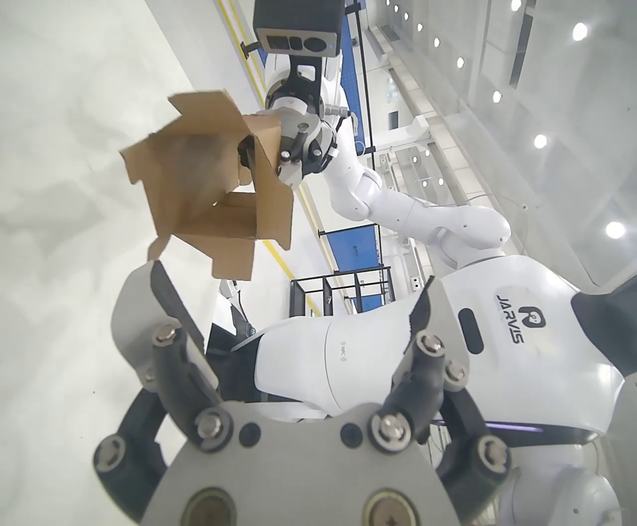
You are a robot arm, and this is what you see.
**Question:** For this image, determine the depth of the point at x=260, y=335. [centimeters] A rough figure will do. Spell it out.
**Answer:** seventy-one centimetres

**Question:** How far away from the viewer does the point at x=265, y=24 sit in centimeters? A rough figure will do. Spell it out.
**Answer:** sixteen centimetres

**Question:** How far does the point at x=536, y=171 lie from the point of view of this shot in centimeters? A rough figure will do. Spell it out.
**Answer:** three hundred twenty-four centimetres

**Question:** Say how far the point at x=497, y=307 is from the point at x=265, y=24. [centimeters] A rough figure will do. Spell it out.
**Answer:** forty-two centimetres

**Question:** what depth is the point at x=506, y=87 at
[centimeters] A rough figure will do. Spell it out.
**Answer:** three hundred thirty-three centimetres

